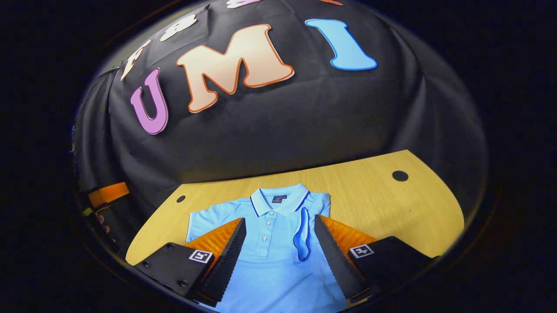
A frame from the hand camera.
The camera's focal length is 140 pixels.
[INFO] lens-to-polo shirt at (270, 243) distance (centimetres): 24.0
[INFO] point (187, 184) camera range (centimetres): 56.7
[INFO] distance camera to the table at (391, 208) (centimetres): 21.9
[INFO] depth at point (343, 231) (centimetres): 9.8
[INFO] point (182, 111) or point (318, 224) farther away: point (182, 111)
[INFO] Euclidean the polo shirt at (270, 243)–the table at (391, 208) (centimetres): 28.6
